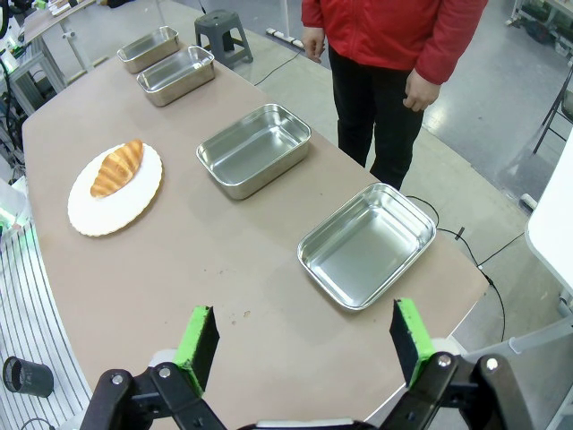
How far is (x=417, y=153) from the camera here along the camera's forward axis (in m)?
1.71

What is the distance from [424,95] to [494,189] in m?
1.18

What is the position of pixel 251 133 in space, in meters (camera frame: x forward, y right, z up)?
(0.596, -0.068, 0.168)

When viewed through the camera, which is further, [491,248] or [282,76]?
[282,76]

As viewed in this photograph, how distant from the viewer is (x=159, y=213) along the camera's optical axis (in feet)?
1.80

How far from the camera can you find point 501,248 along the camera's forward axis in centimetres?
137.0

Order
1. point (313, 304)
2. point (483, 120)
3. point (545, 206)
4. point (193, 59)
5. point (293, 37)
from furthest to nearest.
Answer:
point (293, 37)
point (483, 120)
point (193, 59)
point (545, 206)
point (313, 304)

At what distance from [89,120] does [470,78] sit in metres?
2.52

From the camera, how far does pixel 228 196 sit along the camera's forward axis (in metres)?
0.55

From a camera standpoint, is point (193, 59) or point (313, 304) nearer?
point (313, 304)

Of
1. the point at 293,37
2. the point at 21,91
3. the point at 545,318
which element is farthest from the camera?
the point at 293,37

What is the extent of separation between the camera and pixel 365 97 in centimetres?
100.3

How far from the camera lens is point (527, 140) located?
171.2 cm

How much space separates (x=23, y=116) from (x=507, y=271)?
129.82 inches

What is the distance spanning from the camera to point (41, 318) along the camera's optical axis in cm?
59.9

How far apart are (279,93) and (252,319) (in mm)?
1923

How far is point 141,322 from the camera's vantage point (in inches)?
17.73

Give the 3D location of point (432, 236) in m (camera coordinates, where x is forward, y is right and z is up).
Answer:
(0.433, 0.210, -0.021)

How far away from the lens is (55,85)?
1.47 meters

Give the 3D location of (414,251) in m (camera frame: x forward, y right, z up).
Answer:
(0.468, 0.196, -0.045)

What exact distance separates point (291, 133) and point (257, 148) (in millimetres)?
69

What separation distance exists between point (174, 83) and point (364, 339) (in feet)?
2.15

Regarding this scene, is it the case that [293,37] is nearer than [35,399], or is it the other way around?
[35,399]
